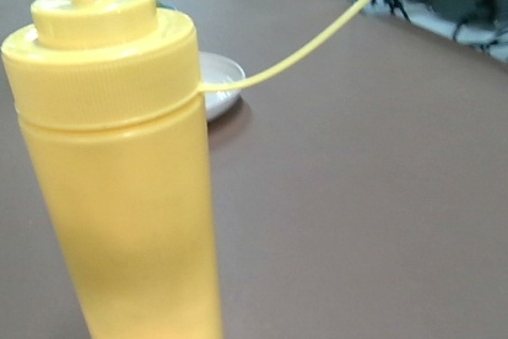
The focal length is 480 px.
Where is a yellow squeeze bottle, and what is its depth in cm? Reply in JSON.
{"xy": [103, 74], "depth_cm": 12.6}
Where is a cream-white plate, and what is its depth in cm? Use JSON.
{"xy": [219, 69], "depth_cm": 54.6}
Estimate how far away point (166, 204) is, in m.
0.154
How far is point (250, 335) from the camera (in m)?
0.255
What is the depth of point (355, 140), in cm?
41.4
